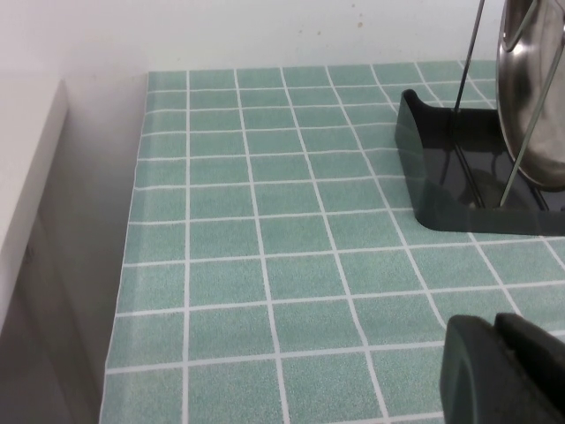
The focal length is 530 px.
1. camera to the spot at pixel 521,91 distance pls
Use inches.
16.3 in.
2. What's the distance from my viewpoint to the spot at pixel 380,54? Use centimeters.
56.9 cm.
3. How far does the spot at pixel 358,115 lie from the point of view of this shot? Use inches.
19.6 in.
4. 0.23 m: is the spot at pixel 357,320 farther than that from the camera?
Yes.
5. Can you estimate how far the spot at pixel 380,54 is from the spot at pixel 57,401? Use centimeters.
65.2 cm.
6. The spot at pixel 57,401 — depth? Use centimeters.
78.3 cm.
